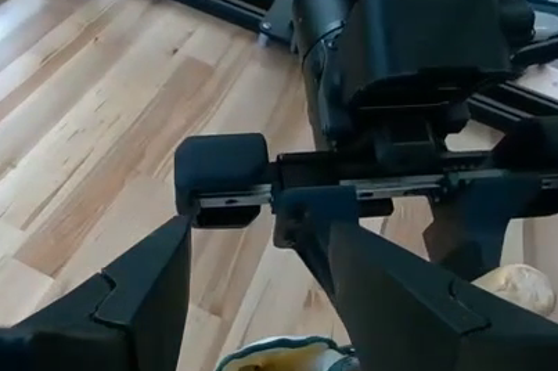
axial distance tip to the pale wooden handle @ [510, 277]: 46 millimetres
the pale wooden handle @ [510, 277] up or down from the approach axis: down
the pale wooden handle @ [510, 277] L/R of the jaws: right
